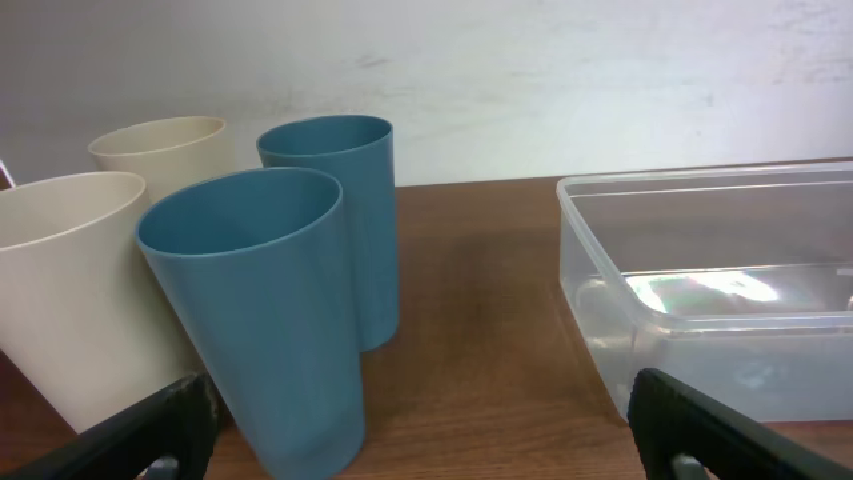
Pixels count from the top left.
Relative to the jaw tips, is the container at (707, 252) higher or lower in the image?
higher
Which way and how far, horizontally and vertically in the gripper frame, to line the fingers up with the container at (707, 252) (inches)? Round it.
10 inches to the right, 4 inches down
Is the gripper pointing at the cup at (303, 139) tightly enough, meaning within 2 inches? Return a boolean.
false
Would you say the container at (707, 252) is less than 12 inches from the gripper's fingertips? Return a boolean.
false
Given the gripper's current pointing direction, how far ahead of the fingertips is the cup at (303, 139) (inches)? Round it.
roughly 10 inches
